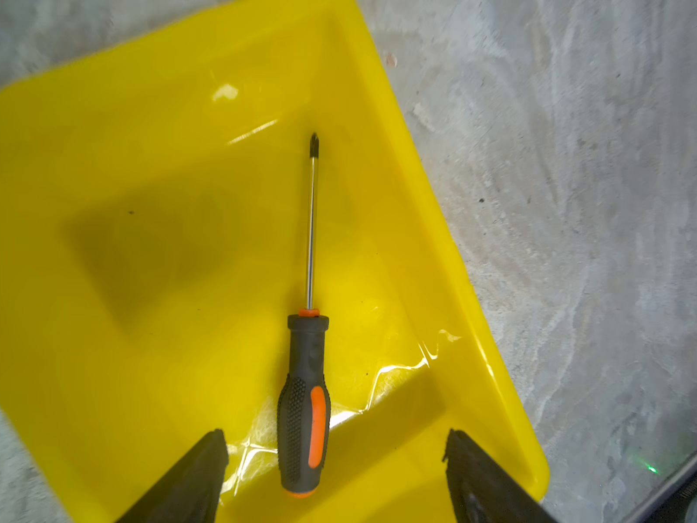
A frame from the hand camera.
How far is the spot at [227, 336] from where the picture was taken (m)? 0.17 m
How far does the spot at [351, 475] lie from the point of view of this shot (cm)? 18 cm
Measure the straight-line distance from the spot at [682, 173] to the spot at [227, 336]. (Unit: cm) 38 cm
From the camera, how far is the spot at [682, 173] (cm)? 26 cm
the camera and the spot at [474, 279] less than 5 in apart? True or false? false
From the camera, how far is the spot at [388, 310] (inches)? 8 in
